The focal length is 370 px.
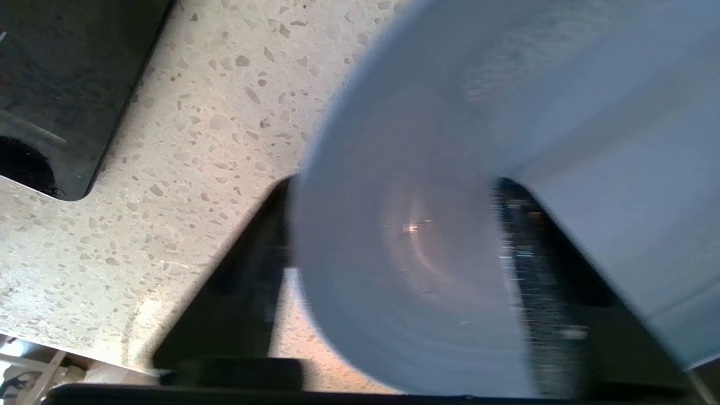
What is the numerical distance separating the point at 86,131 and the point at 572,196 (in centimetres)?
16.9

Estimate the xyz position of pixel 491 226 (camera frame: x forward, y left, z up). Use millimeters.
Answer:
(142, -51, -8)

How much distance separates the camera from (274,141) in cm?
12.8

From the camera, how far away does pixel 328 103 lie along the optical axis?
0.398 ft

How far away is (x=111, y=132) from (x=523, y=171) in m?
0.138

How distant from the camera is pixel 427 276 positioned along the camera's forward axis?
155mm

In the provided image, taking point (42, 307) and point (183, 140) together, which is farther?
point (42, 307)

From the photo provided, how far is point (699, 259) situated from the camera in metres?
0.157

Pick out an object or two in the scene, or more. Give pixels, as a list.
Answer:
- plate (563, 84)

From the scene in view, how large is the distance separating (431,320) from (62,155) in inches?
6.00

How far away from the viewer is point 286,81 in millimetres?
116

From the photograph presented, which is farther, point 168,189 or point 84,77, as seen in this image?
point 168,189

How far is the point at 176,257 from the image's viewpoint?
0.505 ft

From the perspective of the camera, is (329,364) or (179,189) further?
(329,364)

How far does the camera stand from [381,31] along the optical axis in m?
0.108

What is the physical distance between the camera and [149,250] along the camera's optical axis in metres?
0.150

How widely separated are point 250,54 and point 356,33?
33mm

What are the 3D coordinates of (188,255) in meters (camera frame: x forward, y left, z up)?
(0.154, 0.072, -0.020)
